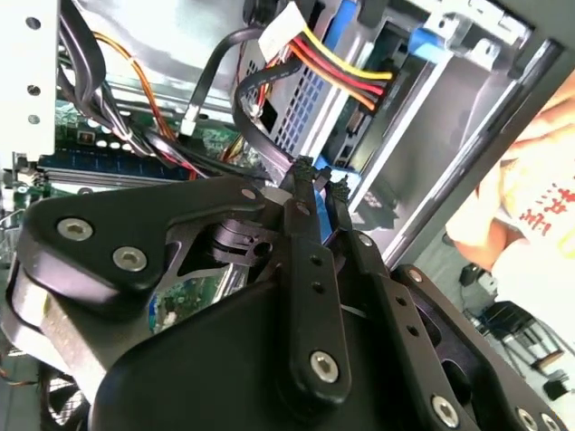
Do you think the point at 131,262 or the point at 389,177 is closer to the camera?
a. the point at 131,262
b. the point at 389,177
a.
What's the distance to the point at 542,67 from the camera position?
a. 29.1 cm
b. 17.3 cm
b.
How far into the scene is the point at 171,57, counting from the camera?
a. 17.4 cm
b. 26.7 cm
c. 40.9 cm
b.
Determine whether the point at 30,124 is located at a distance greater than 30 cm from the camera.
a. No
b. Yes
a.
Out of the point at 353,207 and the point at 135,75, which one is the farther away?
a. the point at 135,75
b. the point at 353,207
a.
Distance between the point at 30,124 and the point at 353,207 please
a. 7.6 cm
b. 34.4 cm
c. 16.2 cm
c.
